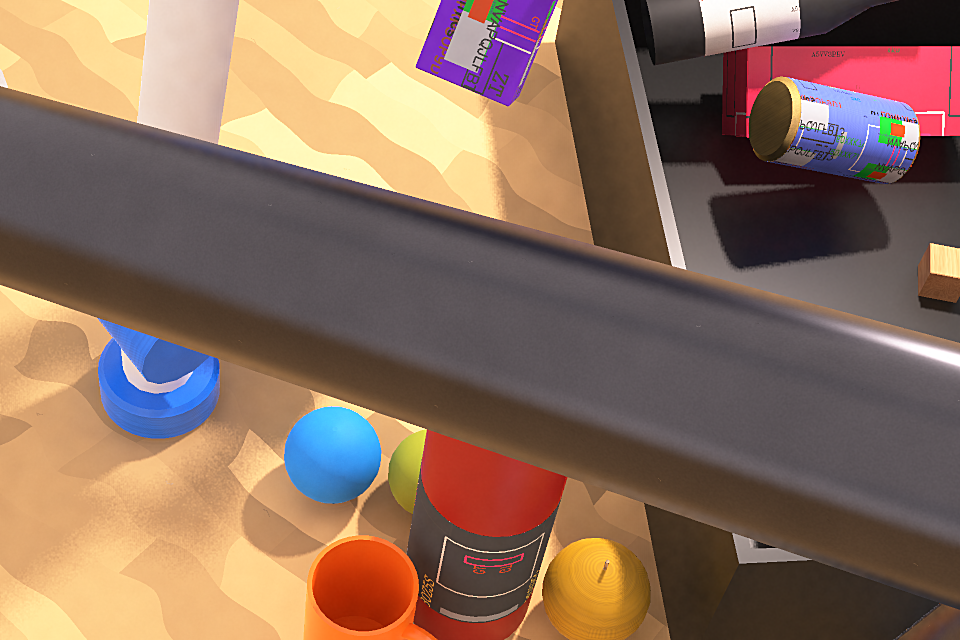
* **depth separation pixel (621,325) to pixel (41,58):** 3ft.
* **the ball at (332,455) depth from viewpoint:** 4ft.
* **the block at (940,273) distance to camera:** 4ft.
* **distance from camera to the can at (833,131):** 4ft.
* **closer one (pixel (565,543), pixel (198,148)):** Pixel (198,148).
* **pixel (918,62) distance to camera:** 5ft.
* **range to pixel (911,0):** 5ft.
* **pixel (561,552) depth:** 4ft.
